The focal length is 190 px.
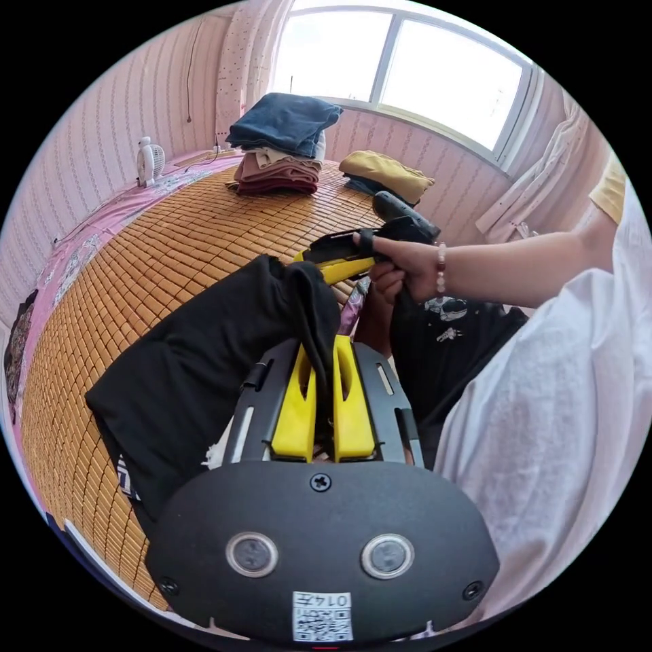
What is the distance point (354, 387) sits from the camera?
84 millimetres

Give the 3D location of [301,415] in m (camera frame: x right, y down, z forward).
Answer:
(-0.011, 0.033, 0.072)

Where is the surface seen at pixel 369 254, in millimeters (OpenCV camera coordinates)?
(48, -92, 211)

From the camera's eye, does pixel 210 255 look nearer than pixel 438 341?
No

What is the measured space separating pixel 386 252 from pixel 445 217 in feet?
4.586

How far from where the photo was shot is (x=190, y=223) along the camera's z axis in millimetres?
371

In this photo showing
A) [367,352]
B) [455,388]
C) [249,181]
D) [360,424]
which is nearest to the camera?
[360,424]

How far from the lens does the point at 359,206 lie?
19.50 inches

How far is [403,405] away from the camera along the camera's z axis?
7.5 cm

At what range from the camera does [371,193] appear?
550mm

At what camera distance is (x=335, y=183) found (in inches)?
22.48

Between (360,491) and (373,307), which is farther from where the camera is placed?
(373,307)

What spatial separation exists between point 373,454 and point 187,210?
0.686m

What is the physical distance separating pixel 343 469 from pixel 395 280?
0.218 metres

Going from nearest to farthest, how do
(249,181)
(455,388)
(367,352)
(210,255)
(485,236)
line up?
(367,352) < (455,388) < (210,255) < (249,181) < (485,236)

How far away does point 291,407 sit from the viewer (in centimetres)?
7.4

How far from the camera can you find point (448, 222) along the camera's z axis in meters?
1.105

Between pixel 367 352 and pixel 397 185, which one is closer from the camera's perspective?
pixel 367 352

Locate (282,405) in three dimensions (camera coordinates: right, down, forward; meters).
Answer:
(-0.019, 0.030, 0.074)

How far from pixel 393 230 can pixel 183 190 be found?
81.2cm

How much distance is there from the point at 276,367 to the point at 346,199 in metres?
0.603

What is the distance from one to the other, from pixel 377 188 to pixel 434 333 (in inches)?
22.55

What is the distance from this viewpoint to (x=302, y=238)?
1.240ft
